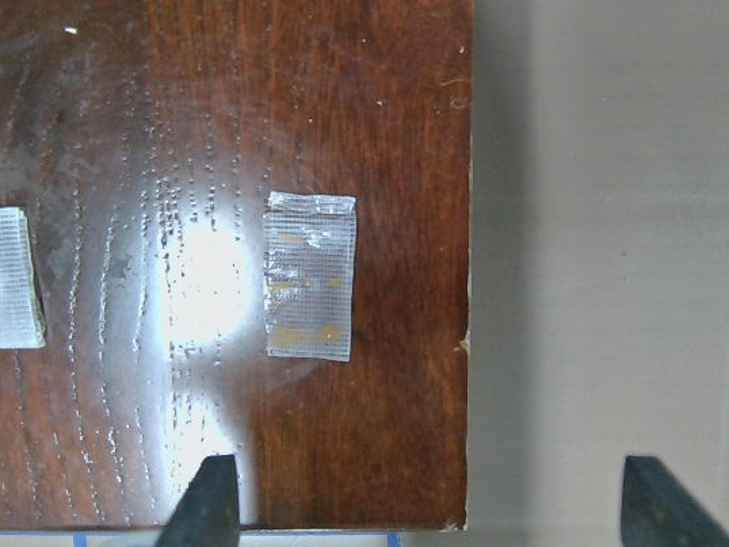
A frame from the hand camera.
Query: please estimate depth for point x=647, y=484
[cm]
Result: 12.7 centimeters.
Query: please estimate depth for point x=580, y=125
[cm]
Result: 39.8 centimeters.
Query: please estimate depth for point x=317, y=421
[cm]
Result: 23.3 centimeters.
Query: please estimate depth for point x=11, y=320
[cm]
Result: 23.0 centimeters.
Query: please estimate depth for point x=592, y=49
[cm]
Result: 38.7 centimeters.
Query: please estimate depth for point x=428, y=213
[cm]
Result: 21.8 centimeters.
